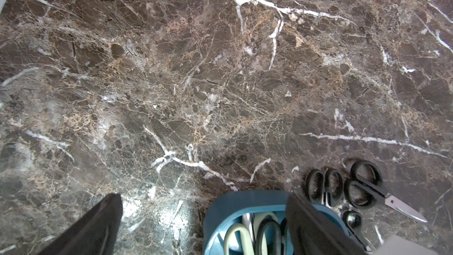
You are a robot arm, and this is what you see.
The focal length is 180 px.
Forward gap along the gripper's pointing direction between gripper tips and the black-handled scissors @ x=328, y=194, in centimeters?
11.0 cm more.
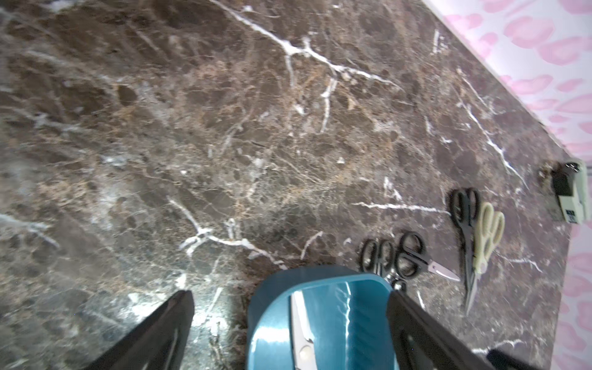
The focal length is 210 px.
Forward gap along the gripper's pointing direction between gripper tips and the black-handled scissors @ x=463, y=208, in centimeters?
24.5 cm more.
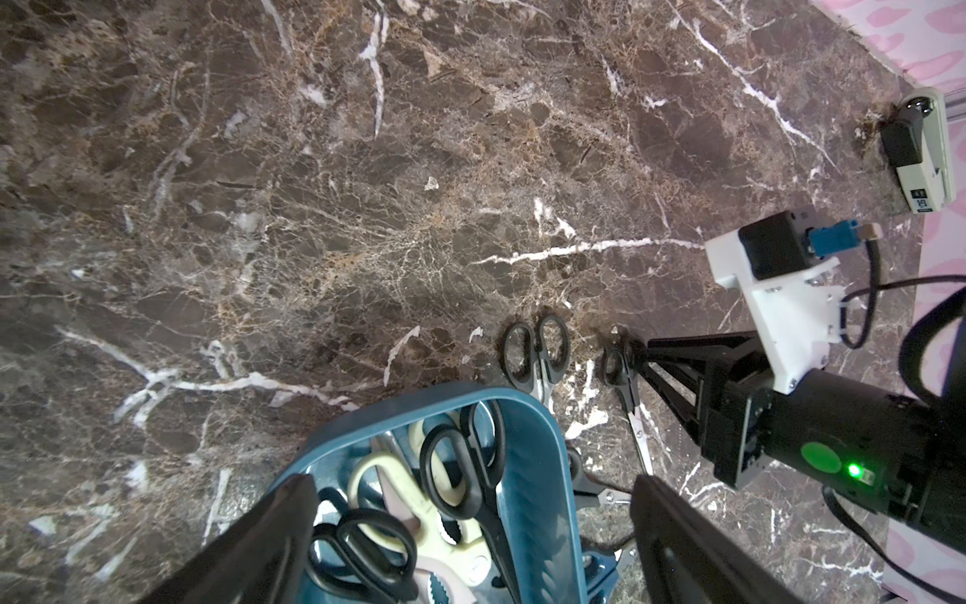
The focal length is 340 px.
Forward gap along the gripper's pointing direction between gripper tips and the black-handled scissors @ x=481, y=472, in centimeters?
8.8 cm more.
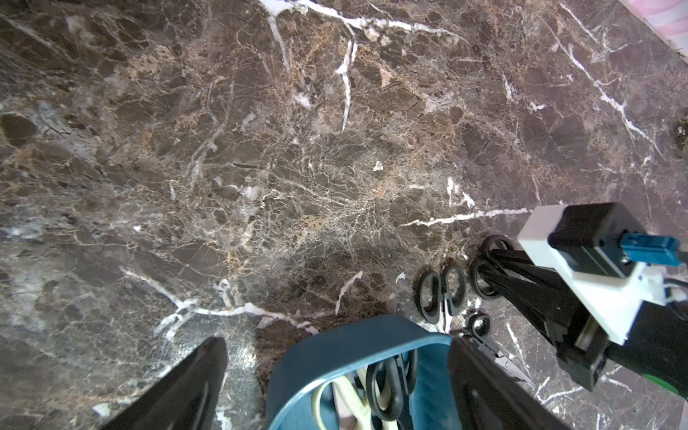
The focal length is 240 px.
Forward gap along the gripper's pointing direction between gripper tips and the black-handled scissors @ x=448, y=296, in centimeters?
12.1 cm more.
